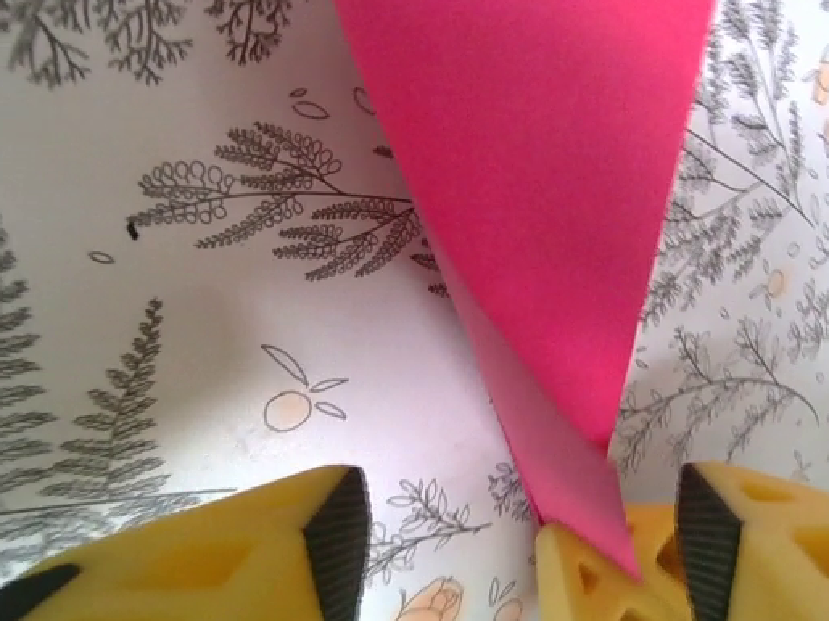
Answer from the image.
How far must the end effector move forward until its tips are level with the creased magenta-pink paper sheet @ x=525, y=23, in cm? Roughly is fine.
roughly 5 cm
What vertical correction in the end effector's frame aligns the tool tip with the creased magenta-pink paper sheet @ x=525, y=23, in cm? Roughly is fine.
6 cm up
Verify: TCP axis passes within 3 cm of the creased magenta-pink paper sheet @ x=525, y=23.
no
